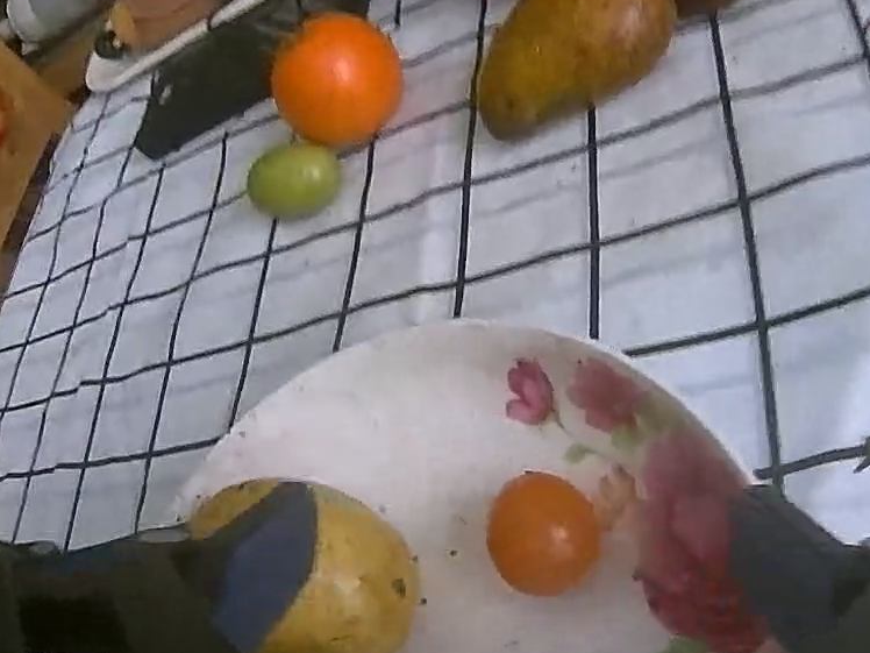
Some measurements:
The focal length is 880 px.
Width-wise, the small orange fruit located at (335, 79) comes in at 5 centimeters.
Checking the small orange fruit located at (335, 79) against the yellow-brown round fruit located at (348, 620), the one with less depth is the yellow-brown round fruit.
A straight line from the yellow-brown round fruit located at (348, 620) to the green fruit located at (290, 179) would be 19 centimeters long.
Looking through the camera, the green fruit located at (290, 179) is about 32 centimeters away.
